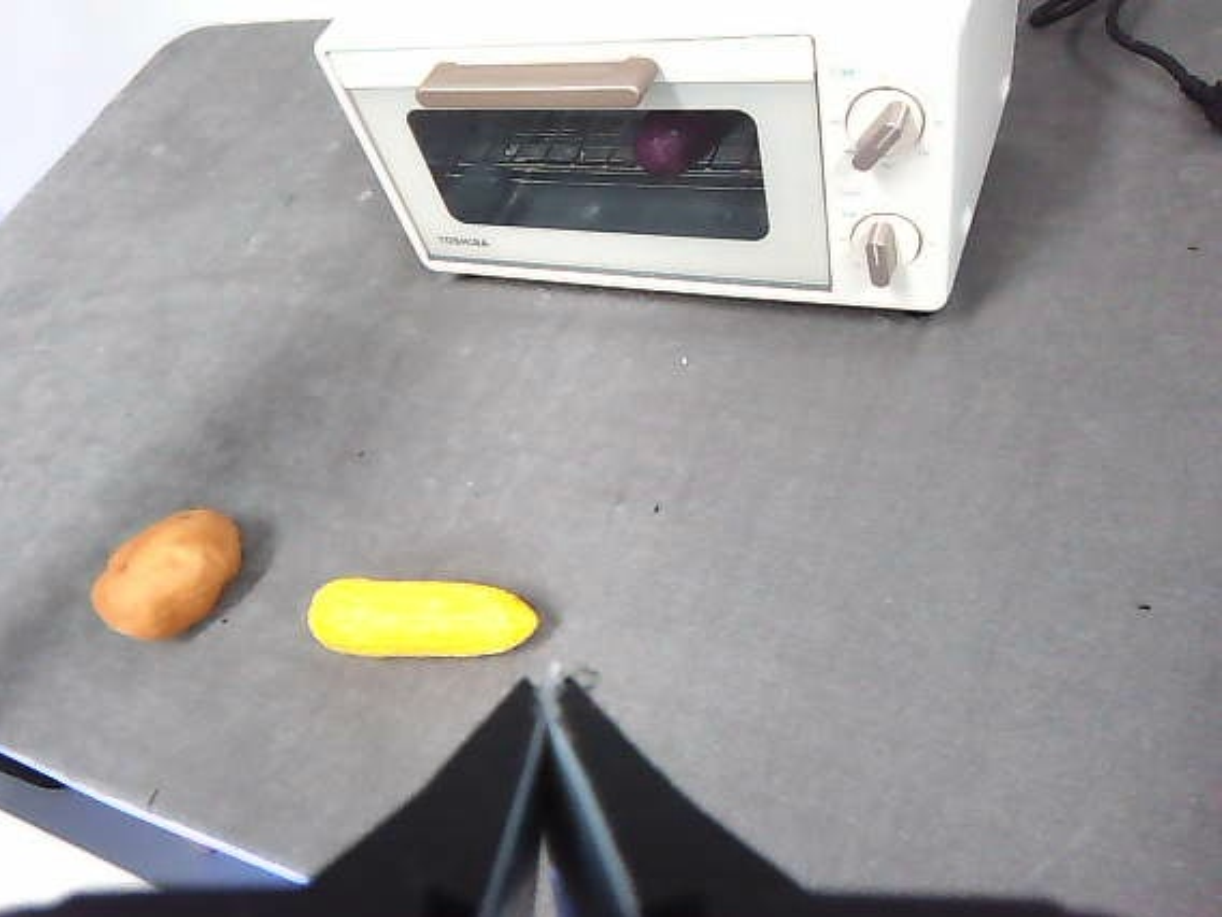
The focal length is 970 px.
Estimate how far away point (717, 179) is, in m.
0.55
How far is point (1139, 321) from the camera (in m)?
0.55
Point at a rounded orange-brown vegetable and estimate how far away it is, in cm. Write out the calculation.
Position in the image: (162, 580)
Edges: (139, 531), (202, 619)
Apparent size = √((202 − 139)² + (619 − 531)²) = 108 px
Actual size ≈ 6.6 cm
Distance from the camera = focal length × actual size / apparent size = 970 × 6.6 / 108 = 59.3 cm
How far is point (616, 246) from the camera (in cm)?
62.4
